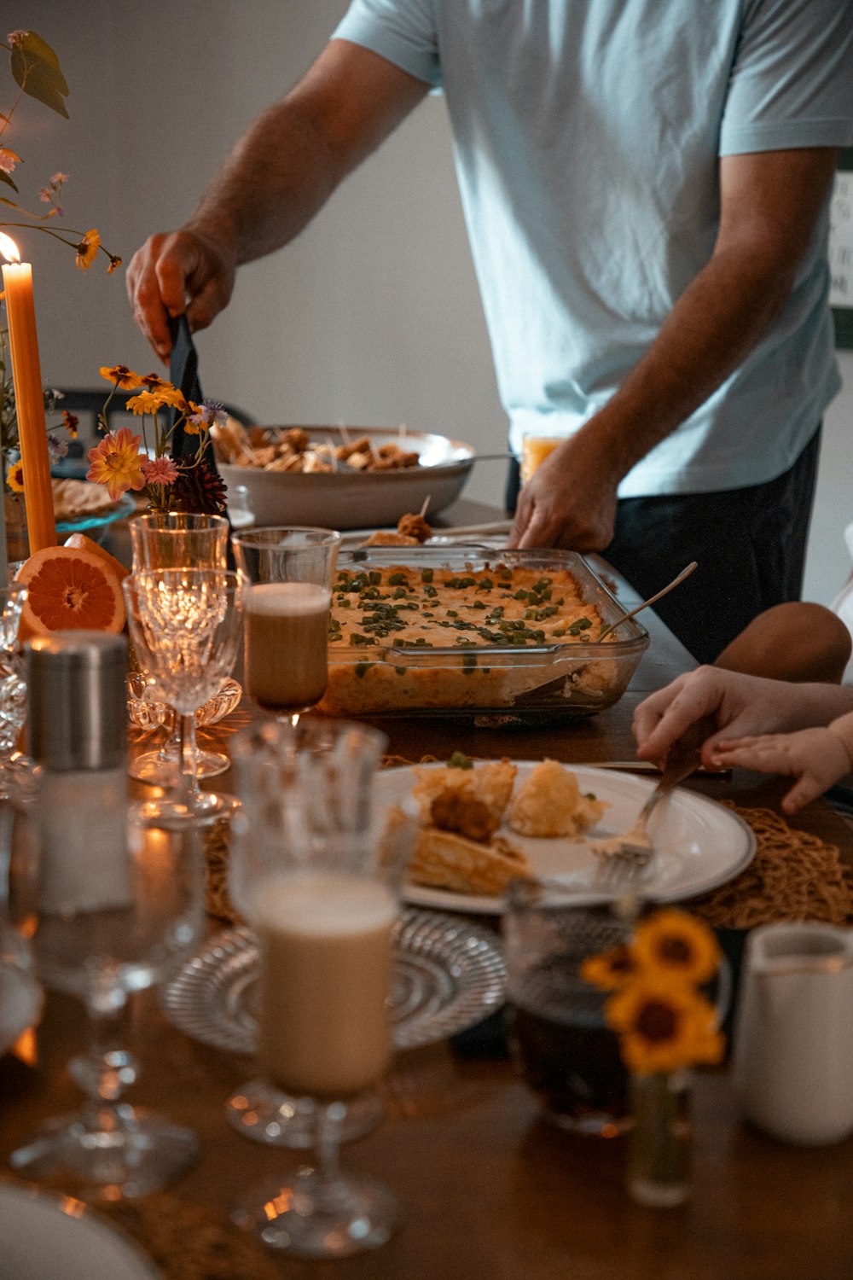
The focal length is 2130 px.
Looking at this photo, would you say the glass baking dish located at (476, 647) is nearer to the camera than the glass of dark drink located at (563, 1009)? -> No.
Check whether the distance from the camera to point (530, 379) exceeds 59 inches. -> Yes.
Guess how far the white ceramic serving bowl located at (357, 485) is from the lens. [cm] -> 219.0
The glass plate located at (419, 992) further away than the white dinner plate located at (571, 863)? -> No.
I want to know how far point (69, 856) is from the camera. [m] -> 0.937
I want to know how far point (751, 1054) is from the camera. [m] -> 0.958
